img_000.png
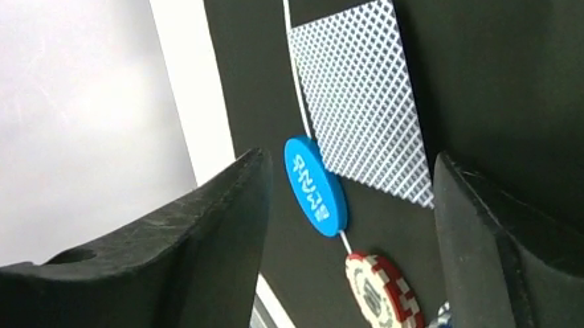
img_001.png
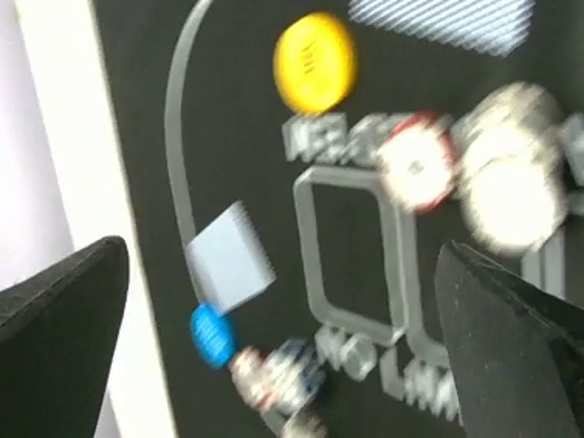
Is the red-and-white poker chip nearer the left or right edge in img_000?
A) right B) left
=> A
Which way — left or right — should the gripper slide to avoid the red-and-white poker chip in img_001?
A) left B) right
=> A
